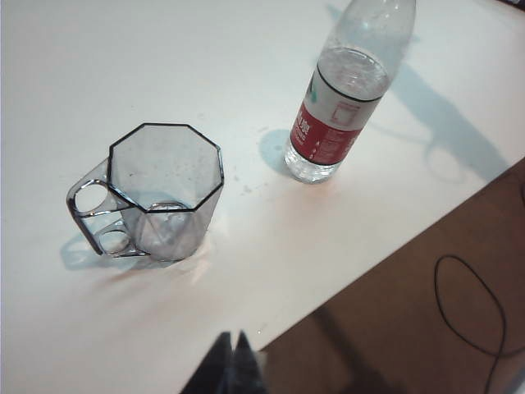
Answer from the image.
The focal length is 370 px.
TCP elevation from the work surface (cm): 22.0
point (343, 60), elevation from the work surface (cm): 15.1
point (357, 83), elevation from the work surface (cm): 14.0
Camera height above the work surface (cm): 32.0
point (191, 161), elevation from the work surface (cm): 6.5
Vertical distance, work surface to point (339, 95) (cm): 12.6
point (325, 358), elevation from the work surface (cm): 0.0
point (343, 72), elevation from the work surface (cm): 14.3
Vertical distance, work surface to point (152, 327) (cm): 0.0
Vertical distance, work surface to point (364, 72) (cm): 14.9
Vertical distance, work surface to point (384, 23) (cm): 18.4
